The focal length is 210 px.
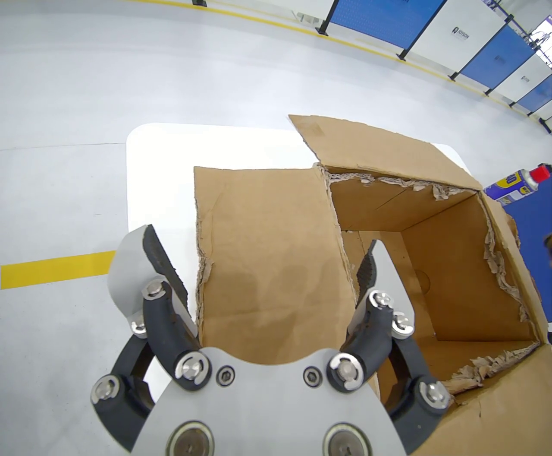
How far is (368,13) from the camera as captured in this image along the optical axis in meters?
2.221

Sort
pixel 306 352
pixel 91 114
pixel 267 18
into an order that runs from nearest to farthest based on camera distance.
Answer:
pixel 306 352 → pixel 91 114 → pixel 267 18

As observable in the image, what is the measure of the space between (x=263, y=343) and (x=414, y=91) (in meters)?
3.418

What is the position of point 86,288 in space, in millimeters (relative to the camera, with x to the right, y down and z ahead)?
(-706, 221, 767)

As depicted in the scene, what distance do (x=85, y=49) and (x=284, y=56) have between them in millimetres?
1578

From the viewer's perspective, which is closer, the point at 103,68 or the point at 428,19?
the point at 103,68

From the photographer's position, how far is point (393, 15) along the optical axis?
227.7 centimetres

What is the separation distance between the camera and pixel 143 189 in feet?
0.985

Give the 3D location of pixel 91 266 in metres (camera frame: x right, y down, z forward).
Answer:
(-0.713, 0.139, 0.805)

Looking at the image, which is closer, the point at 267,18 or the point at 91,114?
the point at 91,114

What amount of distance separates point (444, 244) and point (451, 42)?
14.175 feet

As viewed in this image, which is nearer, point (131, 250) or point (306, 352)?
point (131, 250)

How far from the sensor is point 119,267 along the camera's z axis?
91 millimetres

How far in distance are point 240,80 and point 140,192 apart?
166.3cm

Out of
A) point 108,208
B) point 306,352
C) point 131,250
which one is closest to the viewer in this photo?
point 131,250

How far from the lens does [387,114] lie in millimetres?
1992

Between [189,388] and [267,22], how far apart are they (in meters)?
3.006

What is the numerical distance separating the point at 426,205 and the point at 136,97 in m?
1.581

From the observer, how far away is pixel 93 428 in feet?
2.003

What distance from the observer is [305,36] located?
2.154 meters

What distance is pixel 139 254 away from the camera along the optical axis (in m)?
0.094

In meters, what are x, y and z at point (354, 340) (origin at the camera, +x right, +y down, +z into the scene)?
(0.031, 0.038, 0.072)

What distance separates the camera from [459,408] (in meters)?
0.153
